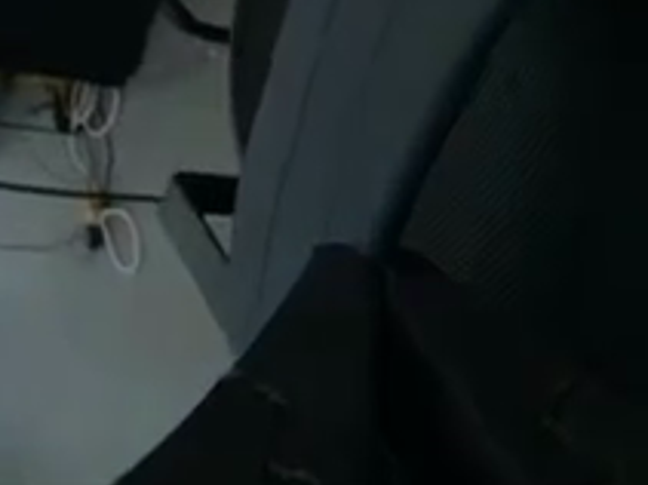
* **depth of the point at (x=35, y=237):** 260 cm
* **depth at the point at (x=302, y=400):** 7 cm
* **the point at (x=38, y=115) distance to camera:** 259 cm
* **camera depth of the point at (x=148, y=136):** 217 cm
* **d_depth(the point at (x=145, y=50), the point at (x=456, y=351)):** 208 cm
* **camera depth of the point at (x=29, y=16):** 205 cm
